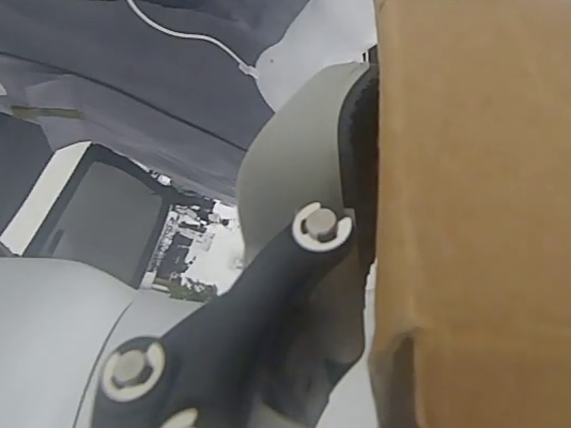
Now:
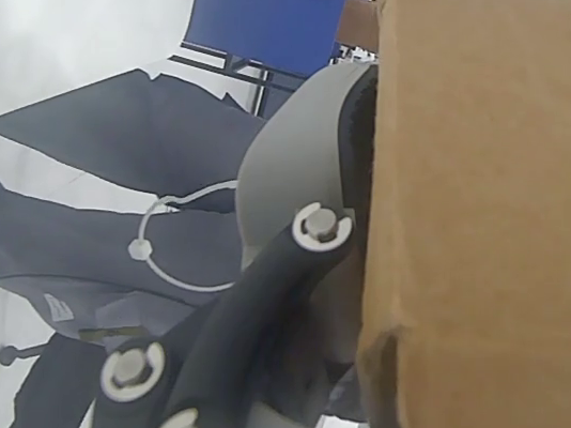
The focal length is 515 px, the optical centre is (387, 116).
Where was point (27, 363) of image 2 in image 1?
out of view
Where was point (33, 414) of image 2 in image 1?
out of view
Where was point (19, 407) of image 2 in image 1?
out of view
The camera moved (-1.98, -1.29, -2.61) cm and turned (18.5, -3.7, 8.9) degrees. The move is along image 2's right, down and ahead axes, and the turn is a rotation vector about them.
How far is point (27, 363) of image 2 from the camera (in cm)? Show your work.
Same point in image 1: out of view, so can't triangulate
Depth ≈ 173.3 cm
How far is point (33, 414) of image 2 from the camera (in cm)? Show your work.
Same point in image 1: out of view, so can't triangulate
Depth ≈ 111.2 cm
